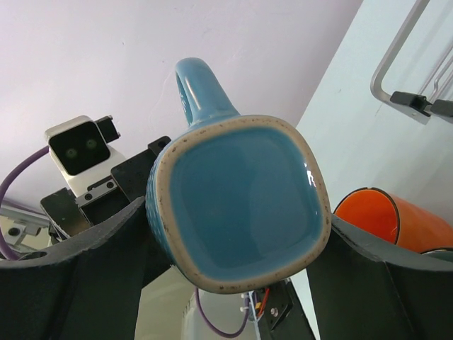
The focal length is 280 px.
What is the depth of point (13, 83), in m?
0.628
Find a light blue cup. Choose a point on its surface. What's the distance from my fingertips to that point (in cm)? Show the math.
Where the fingertips would meet: at (227, 203), depth ≈ 14.9 cm
Light blue cup: at (238, 208), depth ≈ 8.1 cm
Ahead = object depth - fingertip depth = 8.1 - 14.9 = -6.8 cm
Right of the fingertips ≈ 0.4 cm
Down from the fingertips ≈ -0.6 cm
Total distance = sqrt(ahead^2 + right^2 + down^2) = sqrt((-6.8)^2 + 0.4^2 + (-0.6)^2) = 6.8 cm
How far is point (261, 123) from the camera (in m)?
0.086
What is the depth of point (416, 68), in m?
0.381
